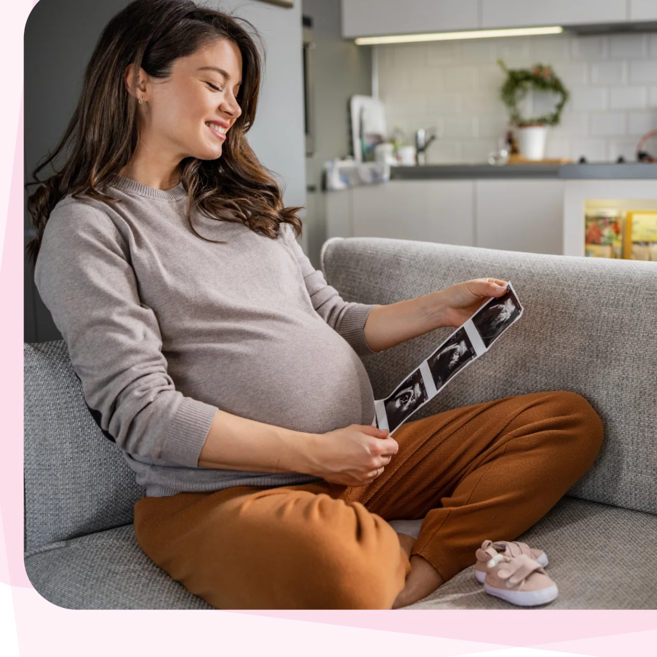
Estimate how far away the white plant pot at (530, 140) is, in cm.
443.0
